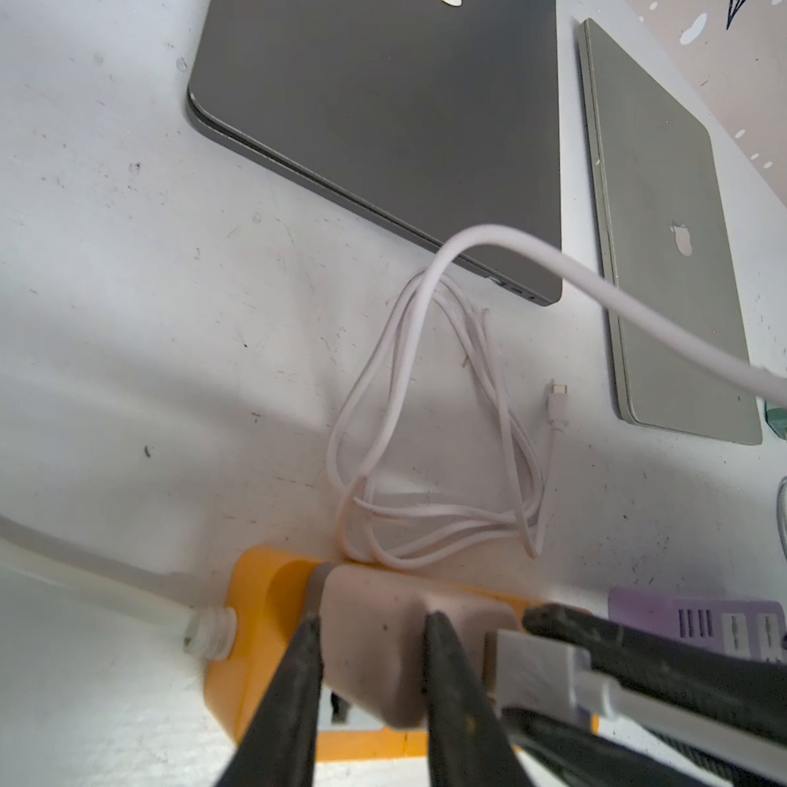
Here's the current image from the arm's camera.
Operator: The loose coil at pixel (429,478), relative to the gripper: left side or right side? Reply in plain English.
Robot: Easy: right.
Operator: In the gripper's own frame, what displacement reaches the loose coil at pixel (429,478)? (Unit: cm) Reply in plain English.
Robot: It's 2.8 centimeters right, 3.5 centimeters down and 9.5 centimeters forward in the gripper's frame.
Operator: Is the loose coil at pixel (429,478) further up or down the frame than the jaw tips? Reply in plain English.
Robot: In the frame, the loose coil at pixel (429,478) appears further up.
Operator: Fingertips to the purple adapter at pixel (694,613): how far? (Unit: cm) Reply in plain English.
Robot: Around 23.7 centimeters, I'd say.
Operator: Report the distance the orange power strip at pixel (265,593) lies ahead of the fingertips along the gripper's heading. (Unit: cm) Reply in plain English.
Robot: 2.6 centimeters along the approach axis.
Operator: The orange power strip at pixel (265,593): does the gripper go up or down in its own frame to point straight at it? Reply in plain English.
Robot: It's down.
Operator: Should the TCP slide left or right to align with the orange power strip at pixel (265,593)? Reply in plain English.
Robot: left
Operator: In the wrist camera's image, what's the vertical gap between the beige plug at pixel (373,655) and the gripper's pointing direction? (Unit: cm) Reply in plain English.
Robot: Go 0.6 centimeters down.
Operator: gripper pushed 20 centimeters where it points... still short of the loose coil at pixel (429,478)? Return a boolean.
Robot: False
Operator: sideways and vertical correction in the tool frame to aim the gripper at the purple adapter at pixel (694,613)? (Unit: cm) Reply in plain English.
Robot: Go 17.8 centimeters right and 12.3 centimeters down.
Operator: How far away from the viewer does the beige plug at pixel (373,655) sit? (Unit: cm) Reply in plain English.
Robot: It's 9.8 centimeters away.
